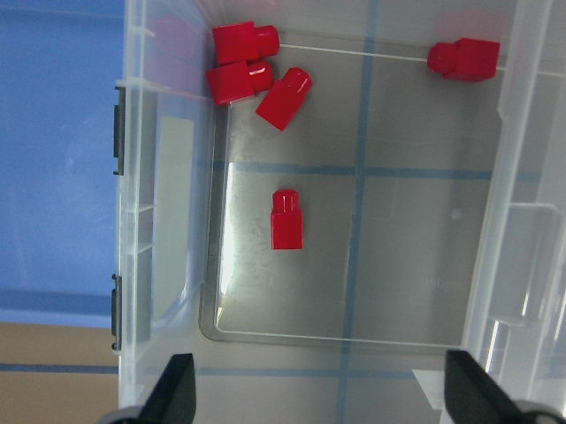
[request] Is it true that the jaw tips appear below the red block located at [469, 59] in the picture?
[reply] yes
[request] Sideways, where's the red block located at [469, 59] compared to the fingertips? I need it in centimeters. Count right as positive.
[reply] +15.4
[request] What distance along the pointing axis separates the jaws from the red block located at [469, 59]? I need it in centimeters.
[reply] 23.8
